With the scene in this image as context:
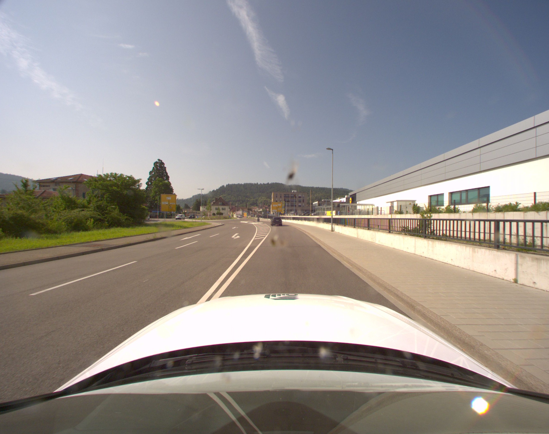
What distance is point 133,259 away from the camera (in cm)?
779

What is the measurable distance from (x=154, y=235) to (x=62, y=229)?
5.81m

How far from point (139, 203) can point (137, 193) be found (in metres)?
1.52

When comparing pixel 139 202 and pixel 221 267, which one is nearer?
pixel 221 267

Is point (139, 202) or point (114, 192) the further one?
point (139, 202)

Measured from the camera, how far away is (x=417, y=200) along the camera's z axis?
26.8 meters

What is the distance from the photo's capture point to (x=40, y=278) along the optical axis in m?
5.43

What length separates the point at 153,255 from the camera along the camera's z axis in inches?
334

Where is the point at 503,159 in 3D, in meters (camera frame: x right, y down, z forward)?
(18.34, -4.49, 16.73)

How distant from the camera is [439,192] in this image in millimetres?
24185

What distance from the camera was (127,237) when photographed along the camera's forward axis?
47.8 ft

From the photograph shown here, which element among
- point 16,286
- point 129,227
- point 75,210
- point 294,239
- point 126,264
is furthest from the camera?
point 129,227

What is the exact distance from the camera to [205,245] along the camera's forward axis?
1123 cm

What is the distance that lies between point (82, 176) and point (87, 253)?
56.7 meters

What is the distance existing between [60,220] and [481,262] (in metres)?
24.7

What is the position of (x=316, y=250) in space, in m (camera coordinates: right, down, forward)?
(1.74, 1.57, 9.35)

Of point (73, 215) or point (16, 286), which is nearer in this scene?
point (16, 286)

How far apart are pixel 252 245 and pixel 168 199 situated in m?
38.8

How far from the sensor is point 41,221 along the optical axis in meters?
12.3

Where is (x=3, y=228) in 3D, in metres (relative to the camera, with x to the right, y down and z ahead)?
(-14.86, 0.70, 11.11)

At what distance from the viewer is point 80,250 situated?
9.28 m

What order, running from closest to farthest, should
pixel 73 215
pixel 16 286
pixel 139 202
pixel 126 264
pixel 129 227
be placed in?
pixel 16 286 → pixel 126 264 → pixel 73 215 → pixel 129 227 → pixel 139 202

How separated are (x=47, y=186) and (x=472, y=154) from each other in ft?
245
